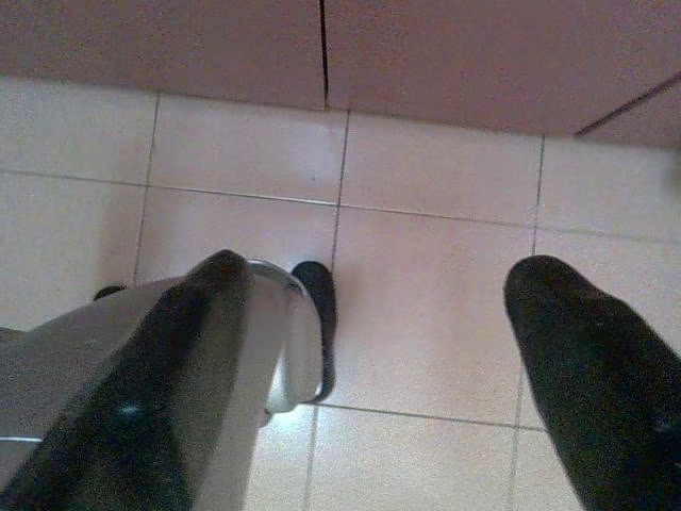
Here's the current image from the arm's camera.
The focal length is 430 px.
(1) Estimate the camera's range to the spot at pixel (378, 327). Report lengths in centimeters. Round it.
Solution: 64 centimeters
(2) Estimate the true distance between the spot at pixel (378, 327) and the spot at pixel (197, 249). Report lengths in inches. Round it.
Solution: 12 inches
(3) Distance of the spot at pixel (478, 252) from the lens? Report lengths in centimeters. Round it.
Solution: 64 centimeters
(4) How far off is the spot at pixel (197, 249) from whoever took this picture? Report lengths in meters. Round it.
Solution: 0.64 meters
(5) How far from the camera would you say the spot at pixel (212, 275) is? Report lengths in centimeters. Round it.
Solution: 9 centimeters
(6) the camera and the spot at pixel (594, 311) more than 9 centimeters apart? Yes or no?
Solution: no
